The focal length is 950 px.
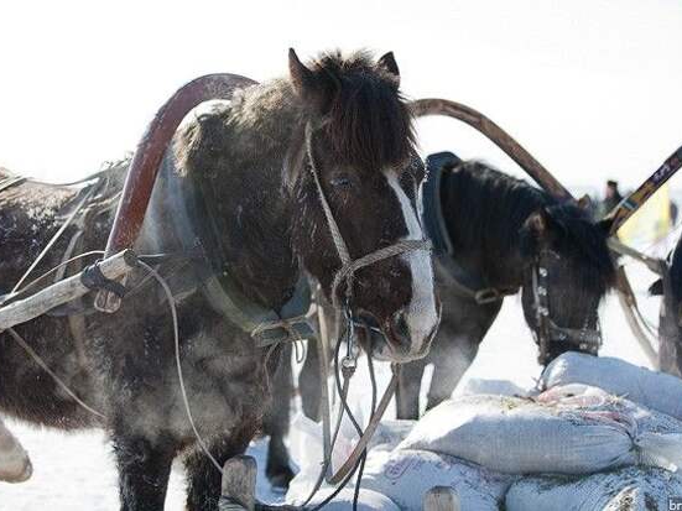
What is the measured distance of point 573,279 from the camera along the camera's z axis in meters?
5.10

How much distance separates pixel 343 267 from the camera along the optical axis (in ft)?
8.13

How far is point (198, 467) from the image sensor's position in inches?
120

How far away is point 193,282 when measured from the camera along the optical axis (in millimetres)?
2789

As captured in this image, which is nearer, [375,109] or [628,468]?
[375,109]

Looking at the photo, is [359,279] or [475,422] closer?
[359,279]

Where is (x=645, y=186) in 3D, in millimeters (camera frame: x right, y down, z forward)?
(1850, -421, 5731)

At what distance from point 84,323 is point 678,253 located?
342 cm

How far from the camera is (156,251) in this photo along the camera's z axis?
9.42 feet

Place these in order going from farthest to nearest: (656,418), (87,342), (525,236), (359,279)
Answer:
(525,236) → (656,418) → (87,342) → (359,279)

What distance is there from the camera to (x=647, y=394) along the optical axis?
399cm

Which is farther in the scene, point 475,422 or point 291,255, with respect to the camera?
point 475,422

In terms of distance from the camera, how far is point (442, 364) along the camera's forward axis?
5.93 m

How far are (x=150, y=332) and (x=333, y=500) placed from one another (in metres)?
0.88

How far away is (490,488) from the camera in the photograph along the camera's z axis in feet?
10.8

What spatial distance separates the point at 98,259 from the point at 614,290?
3185 mm

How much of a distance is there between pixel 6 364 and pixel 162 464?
2.70ft

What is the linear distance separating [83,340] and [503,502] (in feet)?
5.03

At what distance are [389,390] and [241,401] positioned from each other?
0.45 metres

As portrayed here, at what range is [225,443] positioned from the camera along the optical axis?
295 centimetres

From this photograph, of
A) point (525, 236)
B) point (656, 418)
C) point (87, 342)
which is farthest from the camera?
point (525, 236)

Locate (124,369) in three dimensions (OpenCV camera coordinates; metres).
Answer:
(-0.64, 0.34, 2.79)

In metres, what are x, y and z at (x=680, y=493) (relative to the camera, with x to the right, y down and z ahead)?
(1.07, 0.75, 2.98)
